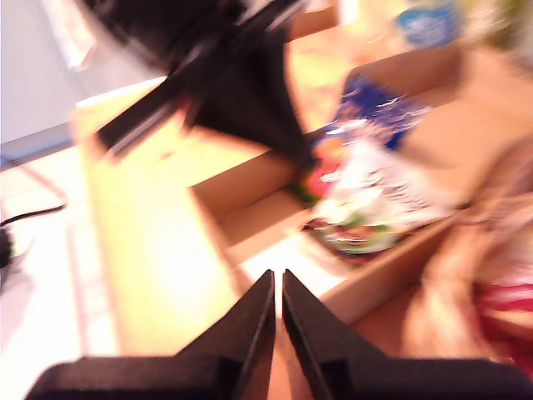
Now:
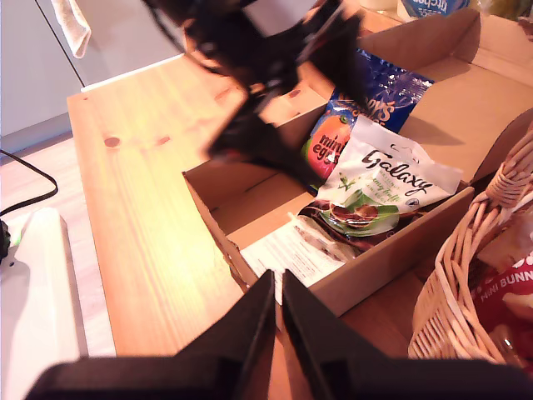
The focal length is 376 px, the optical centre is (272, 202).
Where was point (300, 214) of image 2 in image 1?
[300, 230]
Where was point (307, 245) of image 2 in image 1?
[307, 260]
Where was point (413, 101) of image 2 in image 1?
[408, 126]
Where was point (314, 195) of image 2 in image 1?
[314, 213]
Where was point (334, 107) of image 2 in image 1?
[334, 130]
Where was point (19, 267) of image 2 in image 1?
[23, 275]
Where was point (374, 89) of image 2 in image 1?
[371, 114]
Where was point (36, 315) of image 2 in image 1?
[40, 322]
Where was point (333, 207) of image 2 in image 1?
[333, 225]
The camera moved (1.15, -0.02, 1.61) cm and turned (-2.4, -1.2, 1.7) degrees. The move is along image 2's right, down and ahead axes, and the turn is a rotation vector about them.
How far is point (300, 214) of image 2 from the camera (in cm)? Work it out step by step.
Match in image 1: (300, 230)
Lens distortion: small
With the camera's turn undone = (300, 230) rotated by (2.4, 1.2, -1.7) degrees = (308, 213)
Shift in x = 308 - 300 = 8 px, too small to triangulate
Depth by eye ≈ 41.1 cm
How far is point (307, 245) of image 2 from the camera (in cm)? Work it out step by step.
Match in image 1: (307, 260)
Lens distortion: small
With the camera's turn undone = (307, 260) rotated by (2.4, 1.2, -1.7) degrees = (316, 243)
Shift in x = 316 - 307 = 9 px, too small to triangulate
Depth by eye ≈ 39.1 cm
